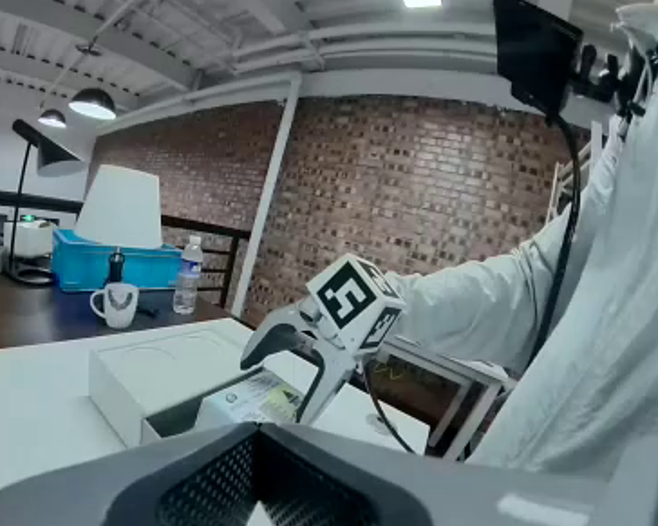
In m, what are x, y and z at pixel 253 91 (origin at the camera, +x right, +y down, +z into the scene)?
(-0.687, -1.854, 2.645)

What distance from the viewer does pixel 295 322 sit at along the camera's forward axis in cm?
32.9

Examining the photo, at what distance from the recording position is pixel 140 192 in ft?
1.70

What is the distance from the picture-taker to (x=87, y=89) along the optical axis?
5.426 feet

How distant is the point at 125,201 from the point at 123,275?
303 millimetres

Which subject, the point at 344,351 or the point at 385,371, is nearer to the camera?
the point at 344,351

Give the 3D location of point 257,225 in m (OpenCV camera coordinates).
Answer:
(-0.616, -0.347, 2.367)

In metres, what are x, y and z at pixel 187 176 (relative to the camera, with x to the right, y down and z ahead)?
(-1.597, -1.077, 2.871)

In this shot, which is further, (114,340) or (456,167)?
(456,167)

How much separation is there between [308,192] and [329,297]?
2118 mm

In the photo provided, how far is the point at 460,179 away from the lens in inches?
76.21

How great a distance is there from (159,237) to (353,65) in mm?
2490

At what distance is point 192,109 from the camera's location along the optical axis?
2956mm

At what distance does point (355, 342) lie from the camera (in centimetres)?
26.7

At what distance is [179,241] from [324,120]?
1865 mm

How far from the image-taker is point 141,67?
227.7 centimetres

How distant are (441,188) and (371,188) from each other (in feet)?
1.65

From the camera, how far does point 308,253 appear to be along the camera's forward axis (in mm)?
2253

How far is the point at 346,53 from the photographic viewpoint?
2.01m

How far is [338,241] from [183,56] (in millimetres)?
2847

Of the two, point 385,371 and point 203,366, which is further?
point 385,371

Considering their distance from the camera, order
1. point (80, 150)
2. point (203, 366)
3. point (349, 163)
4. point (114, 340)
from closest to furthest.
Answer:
point (203, 366), point (114, 340), point (349, 163), point (80, 150)

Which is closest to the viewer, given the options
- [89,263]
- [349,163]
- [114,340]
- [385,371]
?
[114,340]
